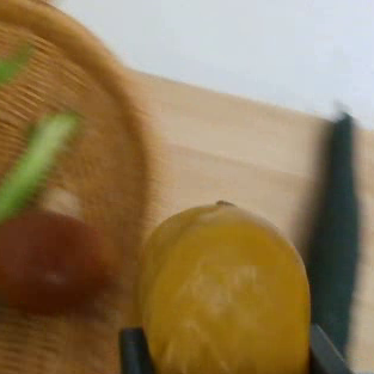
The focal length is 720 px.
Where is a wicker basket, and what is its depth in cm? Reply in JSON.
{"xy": [116, 142], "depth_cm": 43.0}
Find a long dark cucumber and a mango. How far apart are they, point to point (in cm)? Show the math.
Long dark cucumber: at (336, 224), depth ~ 44.8 cm
Mango: at (228, 322), depth ~ 17.0 cm
Gap in the image plane ~ 12.2 cm
Depth gap = 44.8 - 17.0 = 27.8 cm
Total distance = sqrt(gap in the image plane**2 + depth gap**2) = sqrt(12.2**2 + 27.8**2) = 30.4 cm
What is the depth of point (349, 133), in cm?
47.2
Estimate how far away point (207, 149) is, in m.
0.466
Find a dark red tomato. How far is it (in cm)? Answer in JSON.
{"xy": [42, 260], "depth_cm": 37.1}
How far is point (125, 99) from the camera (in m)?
0.424
